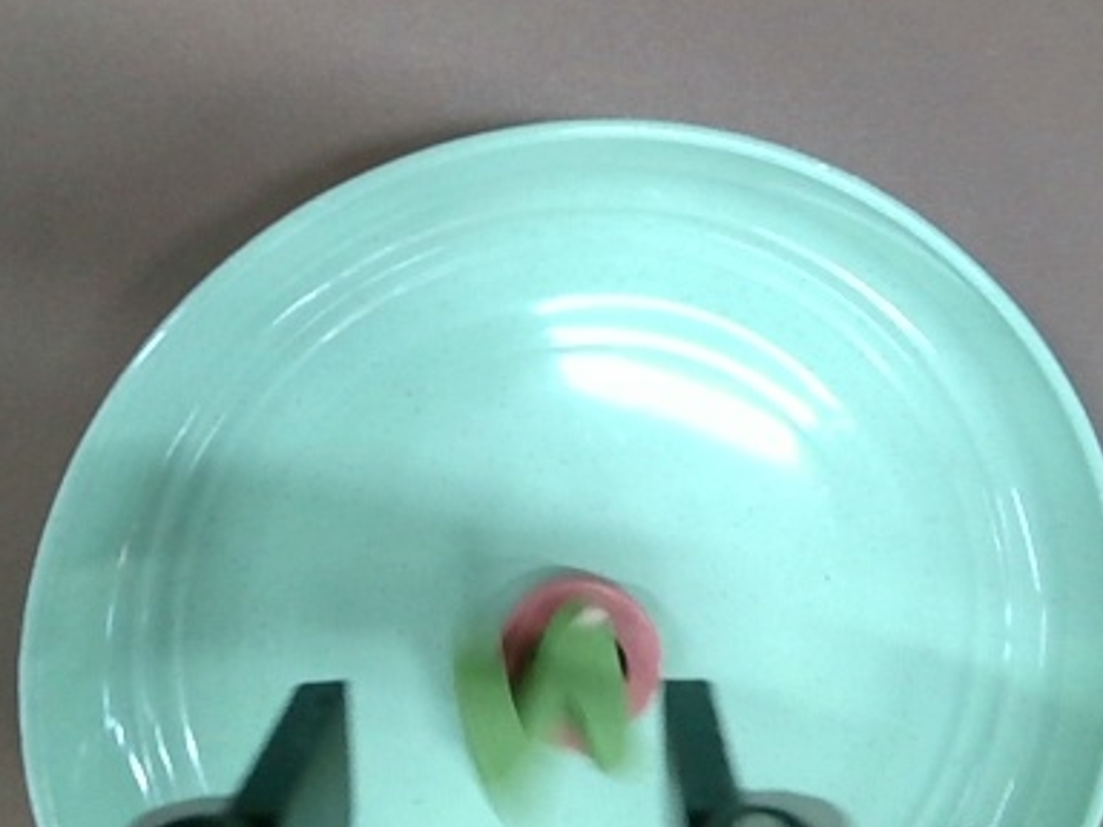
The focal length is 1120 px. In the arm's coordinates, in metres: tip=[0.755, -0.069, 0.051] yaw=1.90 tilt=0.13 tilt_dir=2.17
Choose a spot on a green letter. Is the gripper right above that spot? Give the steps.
Green letter: pixel (564, 696)
Spot straight below the gripper: (485, 630)
Gap right in the picture ≈ 0.014 m
Gap up in the picture ≈ -0.010 m
Picture right, in the arm's axes = (cos(yaw), sin(yaw)) = (cos(1.90), sin(1.90)) = (-0.323, 0.946)
Picture up, in the arm's axes = (-sin(yaw), cos(yaw)) = (-0.946, -0.323)
Move = gap right * picture right + gap up * picture up = 0.014 * (-0.323, 0.946) + (-0.010) * (-0.946, -0.323) = (0.005, 0.016) m
New position = tip + move = (0.755, -0.069) + (0.005, 0.016) = (0.760, -0.053) m
Distance to move = sqrt(0.005^2 + 0.016^2) = 0.017 m
Lined up (within 0.02 m)? 0.017 < 0.02, so yes
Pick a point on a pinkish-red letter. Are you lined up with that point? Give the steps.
Pinkish-red letter: pixel (624, 624)
Spot straight below the gripper: (485, 630)
Gap right in the picture ≈ 0.027 m
Gap up in the picture ≈ 0.000 m
Picture right, in the arm's axes = (cos(yaw), sin(yaw)) = (cos(1.90), sin(1.90)) = (-0.323, 0.946)
Picture up, in the arm's axes = (-sin(yaw), cos(yaw)) = (-0.946, -0.323)
Move = gap right * picture right + gap up * picture up = 0.027 * (-0.323, 0.946) + 0.000 * (-0.946, -0.323) = (-0.009, 0.026) m
New position = tip + move = (0.755, -0.069) + (-0.009, 0.026) = (0.746, -0.043) m
Distance to move = sqrt((-0.009)^2 + 0.026^2) = 0.028 m
Lined up (within 0.02 m)? 0.028 >= 0.02, so no
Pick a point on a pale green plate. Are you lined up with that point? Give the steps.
Pale green plate: pixel (225, 472)
Spot straight below the gripper: (485, 630)
Gap right in the picture ≈ -0.045 m
Gap up in the picture ≈ 0.033 m
Picture right, in the arm's axes = (cos(yaw), sin(yaw)) = (cos(1.90), sin(1.90)) = (-0.323, 0.946)
Picture up, in the arm's axes = (-sin(yaw), cos(yaw)) = (-0.946, -0.323)
Move = gap right * picture right + gap up * picture up = -0.045 * (-0.323, 0.946) + 0.033 * (-0.946, -0.323) = (-0.017, -0.053) m
New position = tip + move = (0.755, -0.069) + (-0.017, -0.053) = (0.738, -0.122) m
Distance to move = sqrt((-0.017)^2 + (-0.053)^2) = 0.056 m
Lined up (within 0.02 m)? 0.056 >= 0.02, so no
